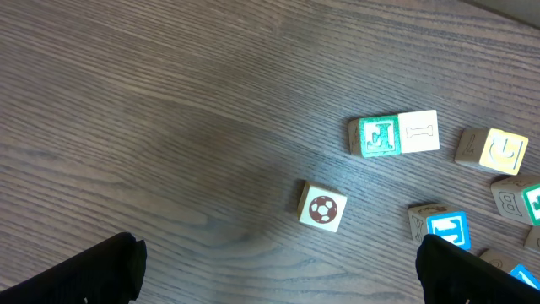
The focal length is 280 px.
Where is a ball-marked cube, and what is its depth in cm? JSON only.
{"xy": [321, 206], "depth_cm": 21.1}
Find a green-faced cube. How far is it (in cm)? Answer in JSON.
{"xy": [516, 191], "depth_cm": 21.3}
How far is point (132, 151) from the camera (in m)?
0.24
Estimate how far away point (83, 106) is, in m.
0.24
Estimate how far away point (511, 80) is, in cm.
23.7
